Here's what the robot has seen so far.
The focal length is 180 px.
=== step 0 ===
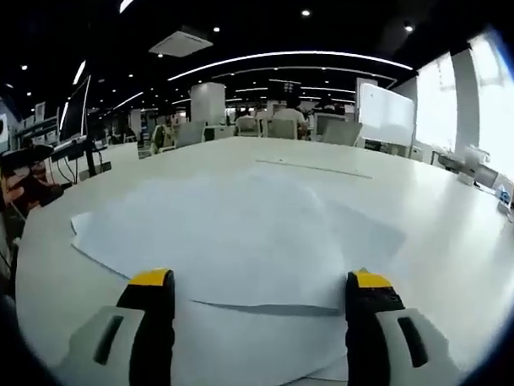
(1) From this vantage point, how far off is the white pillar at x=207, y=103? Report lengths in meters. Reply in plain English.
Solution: Roughly 5.327 m from the viewpoint.
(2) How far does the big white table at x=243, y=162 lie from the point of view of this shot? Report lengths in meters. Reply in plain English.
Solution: It's roughly 0.448 m from the lens.
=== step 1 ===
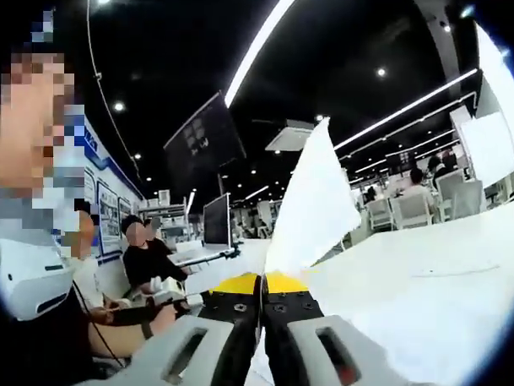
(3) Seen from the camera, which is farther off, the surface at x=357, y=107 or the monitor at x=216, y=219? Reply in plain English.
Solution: The surface at x=357, y=107 is deeper.
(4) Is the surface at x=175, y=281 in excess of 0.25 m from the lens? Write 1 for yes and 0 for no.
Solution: 1
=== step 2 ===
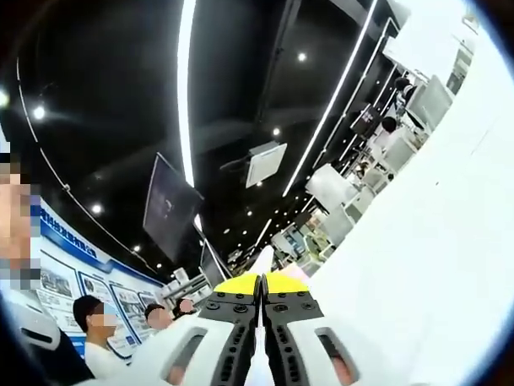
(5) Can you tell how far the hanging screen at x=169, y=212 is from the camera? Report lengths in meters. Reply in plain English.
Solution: The camera is 0.845 m from the hanging screen at x=169, y=212.
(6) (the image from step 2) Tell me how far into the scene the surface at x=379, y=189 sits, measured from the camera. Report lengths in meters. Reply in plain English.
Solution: The surface at x=379, y=189 sits about 2.769 m away.
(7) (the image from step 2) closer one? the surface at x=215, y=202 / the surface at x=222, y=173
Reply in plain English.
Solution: Pretty sure it's the surface at x=222, y=173.
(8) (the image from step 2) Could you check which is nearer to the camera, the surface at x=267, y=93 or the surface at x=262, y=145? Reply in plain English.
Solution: The surface at x=267, y=93, I think.
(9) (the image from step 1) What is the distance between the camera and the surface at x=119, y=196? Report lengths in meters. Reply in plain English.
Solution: Close to 2.786 m.
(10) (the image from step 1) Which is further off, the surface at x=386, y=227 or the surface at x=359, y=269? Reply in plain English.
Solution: It's the surface at x=386, y=227.
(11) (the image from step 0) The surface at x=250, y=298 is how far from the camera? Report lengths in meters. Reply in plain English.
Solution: 0.101 m from the camera.
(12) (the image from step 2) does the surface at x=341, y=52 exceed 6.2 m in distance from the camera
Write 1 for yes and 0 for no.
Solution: 0
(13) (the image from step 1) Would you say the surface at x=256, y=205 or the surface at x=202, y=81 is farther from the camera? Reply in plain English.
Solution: The surface at x=256, y=205, I'd say.
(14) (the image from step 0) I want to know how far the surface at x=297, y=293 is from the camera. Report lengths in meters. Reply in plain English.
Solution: I'd estimate 0.103 m.
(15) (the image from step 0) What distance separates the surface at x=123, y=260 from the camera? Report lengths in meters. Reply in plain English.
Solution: Depth: 0.120 m.
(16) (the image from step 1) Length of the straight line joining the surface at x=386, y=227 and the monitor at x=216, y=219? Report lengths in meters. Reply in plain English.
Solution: Straight line: 3.376 m.
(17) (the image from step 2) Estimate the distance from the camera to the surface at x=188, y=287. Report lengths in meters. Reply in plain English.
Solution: The depth is 4.124 m.
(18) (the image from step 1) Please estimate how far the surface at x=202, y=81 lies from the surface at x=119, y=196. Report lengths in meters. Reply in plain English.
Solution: About 2.664 m, straight-line.
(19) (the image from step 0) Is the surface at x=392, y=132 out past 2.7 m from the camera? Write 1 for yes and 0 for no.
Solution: 0
